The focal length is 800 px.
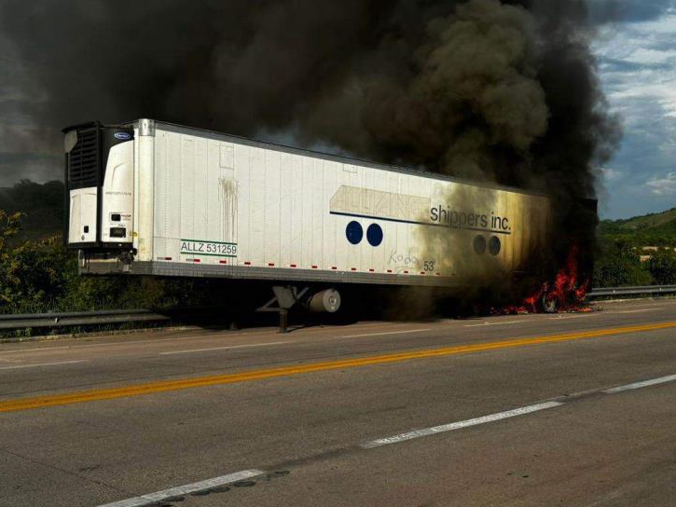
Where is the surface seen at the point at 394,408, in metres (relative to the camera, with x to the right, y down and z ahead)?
(0.55, 1.49, 7.66)

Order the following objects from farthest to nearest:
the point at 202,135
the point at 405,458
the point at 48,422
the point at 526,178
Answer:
the point at 526,178 > the point at 202,135 > the point at 48,422 > the point at 405,458

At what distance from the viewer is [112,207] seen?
14023 mm

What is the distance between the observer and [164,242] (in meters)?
14.0

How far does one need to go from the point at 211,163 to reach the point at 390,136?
14622 mm

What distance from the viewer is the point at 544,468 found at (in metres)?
5.57

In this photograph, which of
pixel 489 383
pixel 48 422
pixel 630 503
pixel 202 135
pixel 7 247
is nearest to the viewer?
pixel 630 503

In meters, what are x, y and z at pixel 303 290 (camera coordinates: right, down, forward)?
(-0.72, 0.77, 16.69)

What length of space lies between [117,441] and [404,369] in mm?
4897

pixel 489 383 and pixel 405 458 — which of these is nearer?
pixel 405 458

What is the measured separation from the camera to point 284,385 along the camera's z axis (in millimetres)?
8962

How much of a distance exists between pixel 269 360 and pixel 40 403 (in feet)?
13.1

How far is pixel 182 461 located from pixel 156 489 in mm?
680

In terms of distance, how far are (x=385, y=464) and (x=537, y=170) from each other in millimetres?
20830

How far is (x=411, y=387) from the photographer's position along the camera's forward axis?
8.91 m

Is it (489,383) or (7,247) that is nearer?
(489,383)

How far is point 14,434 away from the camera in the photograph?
6337 mm

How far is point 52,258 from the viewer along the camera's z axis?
18.8 metres

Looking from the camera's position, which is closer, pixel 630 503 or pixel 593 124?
pixel 630 503

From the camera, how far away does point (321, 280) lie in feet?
54.8

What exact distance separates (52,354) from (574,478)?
363 inches

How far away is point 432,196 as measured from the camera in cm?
1920

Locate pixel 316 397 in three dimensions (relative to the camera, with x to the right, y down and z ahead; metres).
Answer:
(-0.22, 1.48, 8.20)
